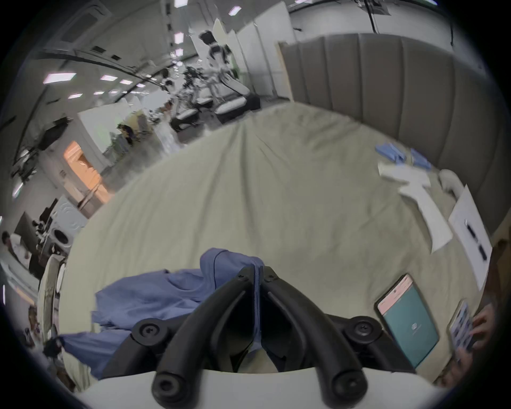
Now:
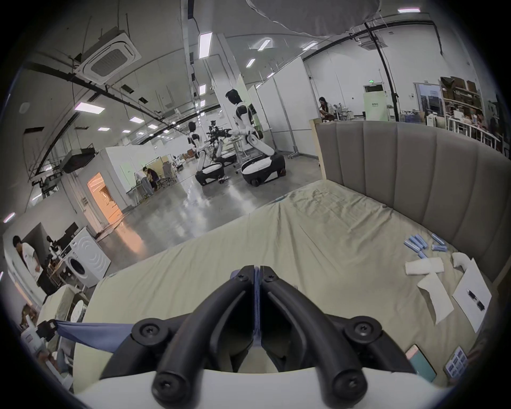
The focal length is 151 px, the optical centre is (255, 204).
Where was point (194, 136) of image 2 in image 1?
[167, 82]
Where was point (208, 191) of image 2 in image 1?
[183, 137]
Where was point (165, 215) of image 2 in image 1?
[143, 168]
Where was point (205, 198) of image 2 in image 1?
[181, 144]
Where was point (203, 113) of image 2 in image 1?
[180, 63]
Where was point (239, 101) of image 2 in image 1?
[213, 41]
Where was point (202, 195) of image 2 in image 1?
[178, 141]
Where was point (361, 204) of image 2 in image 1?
[326, 116]
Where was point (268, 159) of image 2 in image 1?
[243, 98]
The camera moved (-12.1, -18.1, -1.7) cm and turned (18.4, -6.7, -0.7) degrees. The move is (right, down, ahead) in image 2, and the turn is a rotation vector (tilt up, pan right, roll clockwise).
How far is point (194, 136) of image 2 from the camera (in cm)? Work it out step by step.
Same point in image 1: (167, 82)
Lens distortion: too large to triangulate
Depth ≈ 310.0 cm
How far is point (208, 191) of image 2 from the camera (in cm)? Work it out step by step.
Same point in image 1: (183, 137)
Lens distortion: too large to triangulate
Depth ≈ 315.8 cm
